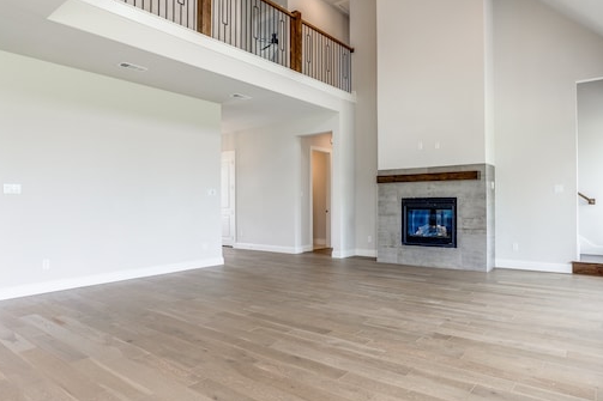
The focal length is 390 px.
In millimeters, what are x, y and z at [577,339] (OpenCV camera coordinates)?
(2037, 1027, 2714)

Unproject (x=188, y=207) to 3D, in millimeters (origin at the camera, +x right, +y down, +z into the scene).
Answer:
(-1716, 119, 6171)

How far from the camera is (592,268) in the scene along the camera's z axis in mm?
5064

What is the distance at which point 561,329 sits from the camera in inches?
115

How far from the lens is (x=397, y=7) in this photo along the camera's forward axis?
6.62m

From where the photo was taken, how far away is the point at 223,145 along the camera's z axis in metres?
9.26

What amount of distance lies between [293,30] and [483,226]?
4.24m

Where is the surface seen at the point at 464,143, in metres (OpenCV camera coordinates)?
(2.51, -0.88, 5.86)

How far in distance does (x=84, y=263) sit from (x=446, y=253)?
500 centimetres

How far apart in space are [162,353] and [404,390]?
5.28ft

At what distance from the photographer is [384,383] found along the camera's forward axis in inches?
83.5

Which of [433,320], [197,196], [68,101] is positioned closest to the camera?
[433,320]

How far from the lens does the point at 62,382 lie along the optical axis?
2.28 metres

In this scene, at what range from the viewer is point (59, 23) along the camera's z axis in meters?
3.74

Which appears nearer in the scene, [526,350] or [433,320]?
[526,350]

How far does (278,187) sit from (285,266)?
2303 millimetres

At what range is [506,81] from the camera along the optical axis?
5903 mm

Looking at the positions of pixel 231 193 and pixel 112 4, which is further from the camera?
pixel 231 193

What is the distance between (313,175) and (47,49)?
5.83m

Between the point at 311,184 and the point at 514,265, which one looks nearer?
the point at 514,265

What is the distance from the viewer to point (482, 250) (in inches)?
220

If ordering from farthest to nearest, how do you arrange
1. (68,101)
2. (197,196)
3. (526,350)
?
(197,196), (68,101), (526,350)

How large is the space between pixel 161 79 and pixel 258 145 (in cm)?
336
